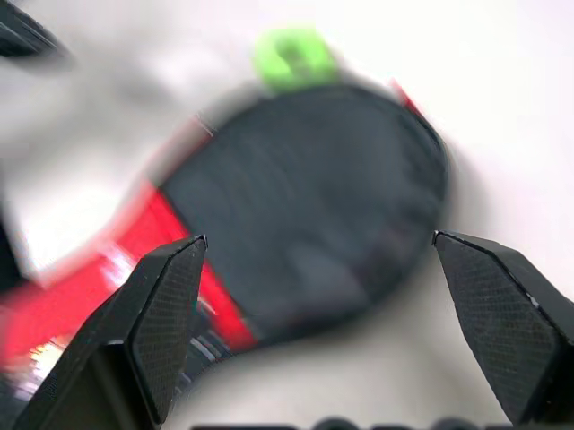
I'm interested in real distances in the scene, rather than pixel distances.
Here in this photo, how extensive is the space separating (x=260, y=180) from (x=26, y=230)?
192 millimetres

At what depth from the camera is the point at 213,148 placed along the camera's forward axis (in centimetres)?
25.7

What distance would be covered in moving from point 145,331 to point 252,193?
0.17m

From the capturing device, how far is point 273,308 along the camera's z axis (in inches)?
7.32

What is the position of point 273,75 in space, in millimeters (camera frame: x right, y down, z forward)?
(-8, -111, 284)

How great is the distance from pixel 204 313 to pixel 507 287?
0.507 feet

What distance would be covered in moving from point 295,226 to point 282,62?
5.83 inches

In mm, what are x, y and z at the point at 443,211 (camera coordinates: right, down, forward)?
(90, -1, 198)

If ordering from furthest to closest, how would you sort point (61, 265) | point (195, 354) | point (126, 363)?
point (61, 265), point (195, 354), point (126, 363)

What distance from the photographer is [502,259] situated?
0.08 meters

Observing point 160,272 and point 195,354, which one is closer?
point 160,272

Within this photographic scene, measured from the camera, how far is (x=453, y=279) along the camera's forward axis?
96 millimetres

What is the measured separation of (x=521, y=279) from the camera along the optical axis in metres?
0.07

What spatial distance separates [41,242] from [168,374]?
0.25 m

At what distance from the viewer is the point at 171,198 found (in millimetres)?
237

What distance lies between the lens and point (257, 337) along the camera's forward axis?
0.18 meters

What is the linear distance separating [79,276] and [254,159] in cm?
13.5

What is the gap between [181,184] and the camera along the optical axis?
244mm

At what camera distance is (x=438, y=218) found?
19.7 cm

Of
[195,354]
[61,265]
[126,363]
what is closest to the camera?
[126,363]

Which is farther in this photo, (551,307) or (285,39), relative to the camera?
(285,39)

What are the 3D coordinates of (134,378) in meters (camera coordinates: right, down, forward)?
(-0.026, 0.029, 0.061)
